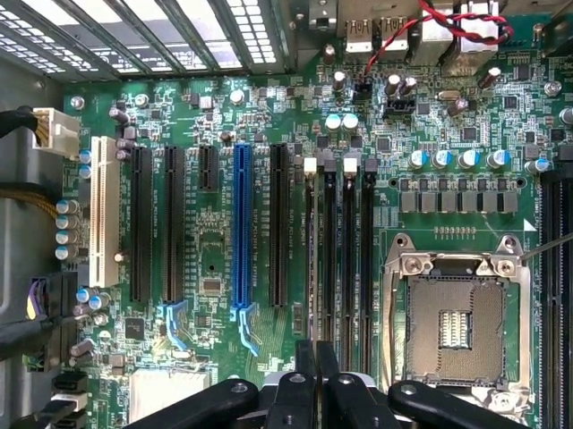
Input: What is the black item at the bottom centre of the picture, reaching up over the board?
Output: The robot's gripper
Input: In this photo, does the processor socket at 452,323 lie less than 0.086 m from the point the shot was taken from? Reply YES or NO.
Output: NO
Input: So how far is point 246,221 from point 468,109? (Unit: meters) Just the number.
Output: 0.137
Input: what's the real distance the processor socket at 452,323 to point 429,54
(Unit: meters) Just the number.
Output: 0.143
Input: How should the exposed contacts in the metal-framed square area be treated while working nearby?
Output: Avoid touching or bending them
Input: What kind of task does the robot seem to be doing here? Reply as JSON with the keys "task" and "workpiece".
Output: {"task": "computer hardware assembly or disassembly", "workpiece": "motherboard"}
